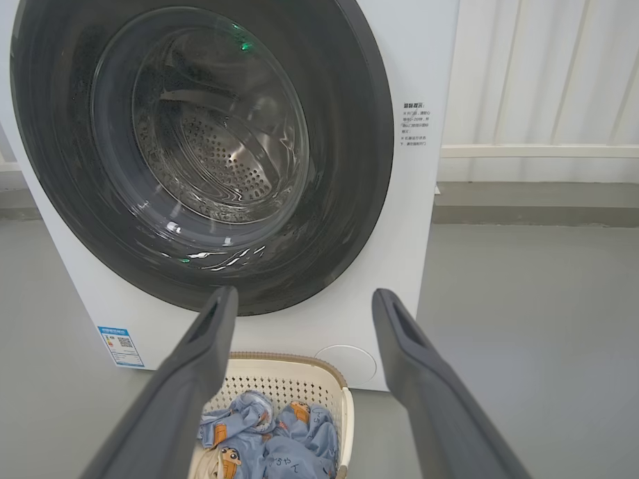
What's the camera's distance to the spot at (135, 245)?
468 millimeters

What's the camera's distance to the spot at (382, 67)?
314 millimeters

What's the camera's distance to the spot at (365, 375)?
579 millimeters

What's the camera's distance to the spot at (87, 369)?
665 millimeters

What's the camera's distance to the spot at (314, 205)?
409 millimeters

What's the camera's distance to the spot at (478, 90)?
1134 millimeters

